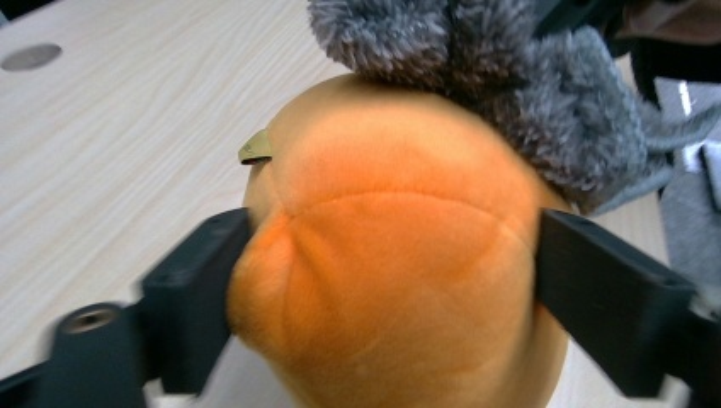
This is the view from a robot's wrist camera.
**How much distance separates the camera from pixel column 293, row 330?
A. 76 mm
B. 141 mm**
A. 76 mm

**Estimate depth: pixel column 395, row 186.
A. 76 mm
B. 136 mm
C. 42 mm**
A. 76 mm

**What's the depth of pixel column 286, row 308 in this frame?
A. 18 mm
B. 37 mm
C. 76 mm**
C. 76 mm

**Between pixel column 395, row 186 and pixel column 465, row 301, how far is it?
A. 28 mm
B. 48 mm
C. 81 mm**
A. 28 mm

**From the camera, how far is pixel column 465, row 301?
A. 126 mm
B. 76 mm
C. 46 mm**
B. 76 mm

